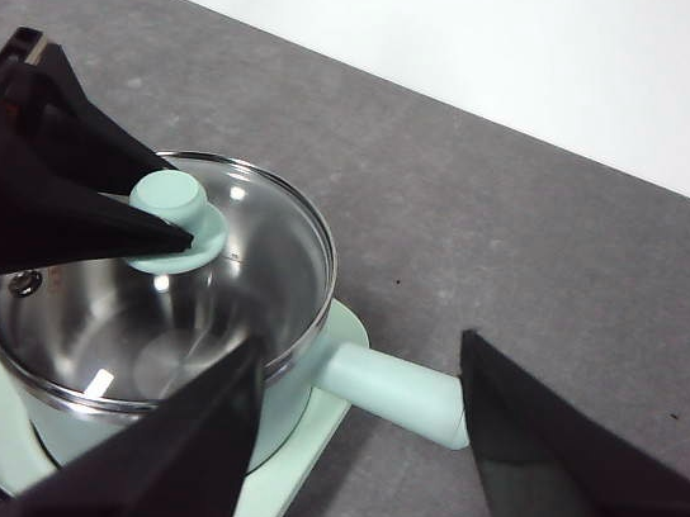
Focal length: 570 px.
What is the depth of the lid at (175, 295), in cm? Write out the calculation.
Physical size ~ 15.2 cm
Edges: (45, 388), (308, 202)
Size in pixels = sqrt((308 - 45)**2 + (388 - 202)**2) = 322 px
Distance from the camera = focal length * physical size / size in pixels = 570 * 15.2 / 322 = 26.9 cm
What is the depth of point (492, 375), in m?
0.099
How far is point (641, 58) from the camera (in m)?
0.584
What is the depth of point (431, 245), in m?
0.523
